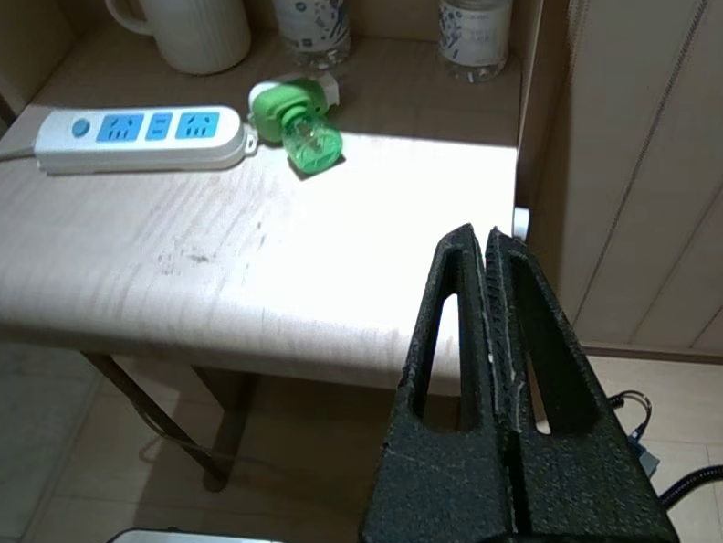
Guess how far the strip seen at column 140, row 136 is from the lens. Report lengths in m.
0.539
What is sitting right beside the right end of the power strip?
A green and white plastic device
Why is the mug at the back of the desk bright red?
The mug isn't red; it's a whitish cream color.
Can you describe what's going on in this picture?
A black two-fingered gripper reaches in over a pale wood-look desk, with its fingertips close together and nothing visibly held between them. Toward the back of the desk are a power strip, a green and clear plastic item, a mug and two clear bottles. Below and to the right, the floor and some dark cables can be seen.
